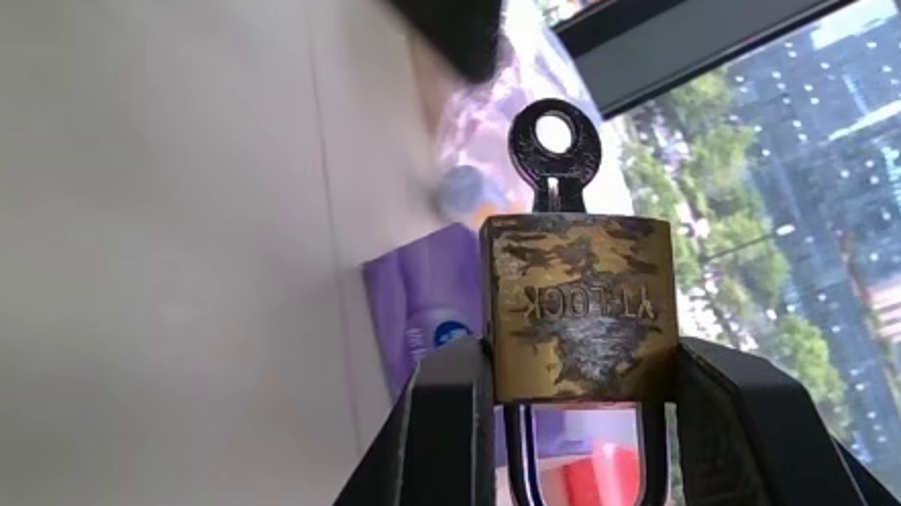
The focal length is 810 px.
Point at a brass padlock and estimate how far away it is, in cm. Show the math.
Location: (579, 286)
Edges: (489, 335), (676, 325)
Span in pixels = sqrt((676 - 489)**2 + (335 - 325)**2) = 187 px
Actual span ~ 2.3 cm
Distance from the camera = focal length * actual span / span in pixels = 810 * 2.3 / 187 = 10.0 cm
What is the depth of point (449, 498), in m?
0.067
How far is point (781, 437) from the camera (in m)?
0.071
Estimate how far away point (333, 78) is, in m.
0.409
